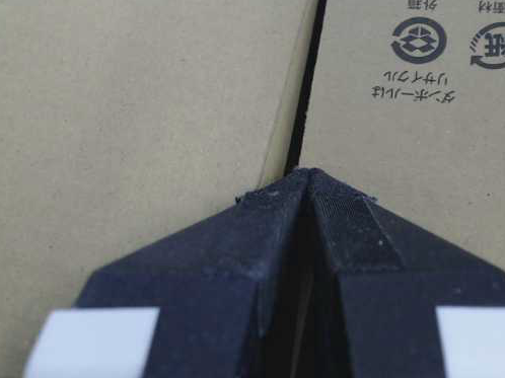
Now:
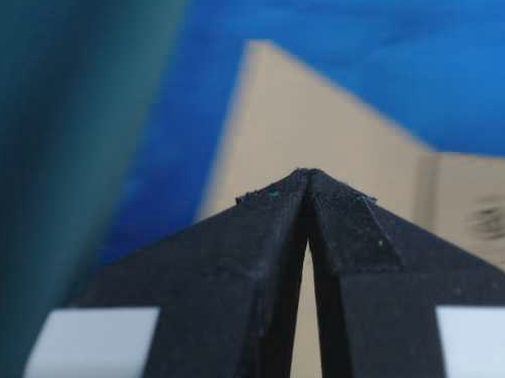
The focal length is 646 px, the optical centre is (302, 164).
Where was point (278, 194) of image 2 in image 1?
on the gripper
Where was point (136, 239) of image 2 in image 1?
out of view
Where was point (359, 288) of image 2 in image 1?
on the gripper
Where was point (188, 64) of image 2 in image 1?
out of view
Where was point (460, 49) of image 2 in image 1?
out of view
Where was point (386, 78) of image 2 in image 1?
out of view
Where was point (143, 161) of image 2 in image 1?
out of view
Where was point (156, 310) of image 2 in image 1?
on the gripper
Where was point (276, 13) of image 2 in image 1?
out of view
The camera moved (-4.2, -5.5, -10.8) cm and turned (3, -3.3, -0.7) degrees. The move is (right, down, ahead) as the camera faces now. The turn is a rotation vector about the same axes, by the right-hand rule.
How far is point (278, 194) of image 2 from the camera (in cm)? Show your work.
Same point in image 1: it moves with the camera, so can't triangulate
Depth ≈ 12.6 cm
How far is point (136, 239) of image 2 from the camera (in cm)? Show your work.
Same point in image 1: out of view, so can't triangulate
Depth ≈ 40.3 cm
